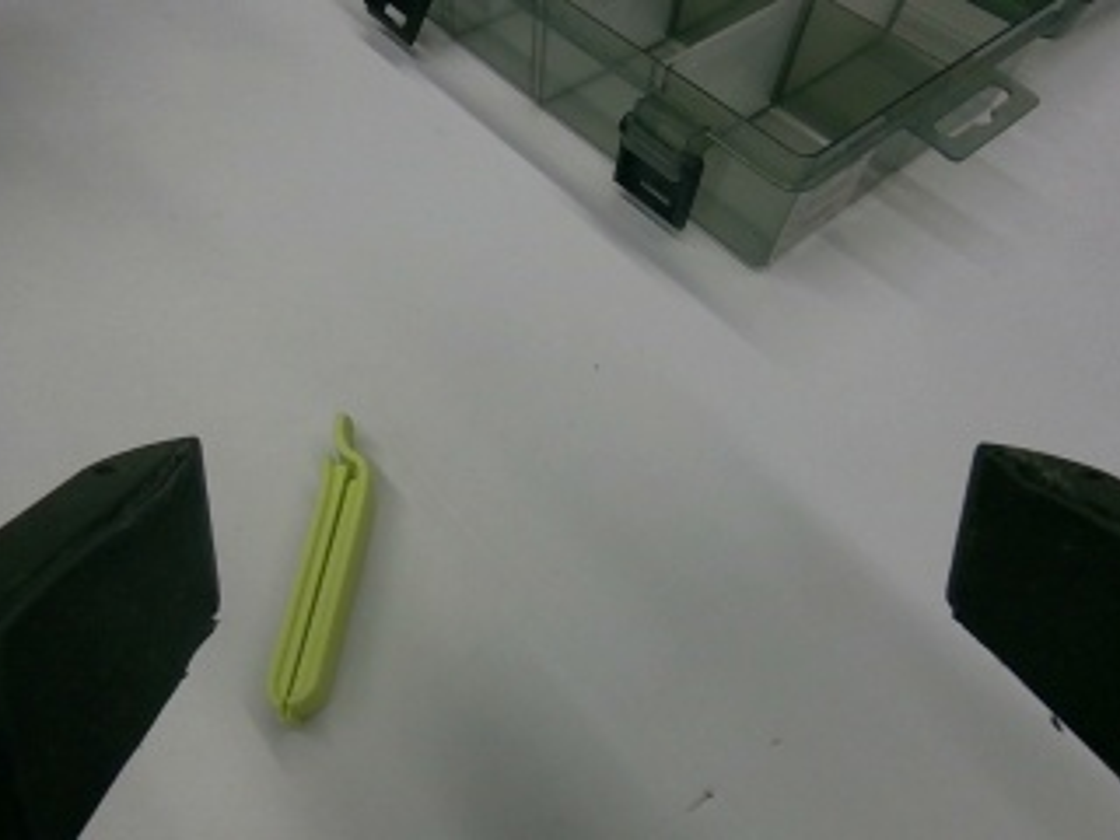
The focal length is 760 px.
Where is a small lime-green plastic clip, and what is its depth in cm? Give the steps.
Position in the image: (313, 624)
Endpoints: (290, 723), (358, 451)
Size in the image = sqrt((358 - 290)^2 + (723 - 451)^2) = 280 px
Real size: about 5.9 cm
Distance from the camera = focal length * real size / size in the image = 760 * 5.9 / 280 = 16.0 cm
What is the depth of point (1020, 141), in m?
0.250
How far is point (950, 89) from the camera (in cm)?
20.4
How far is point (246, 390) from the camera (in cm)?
19.3
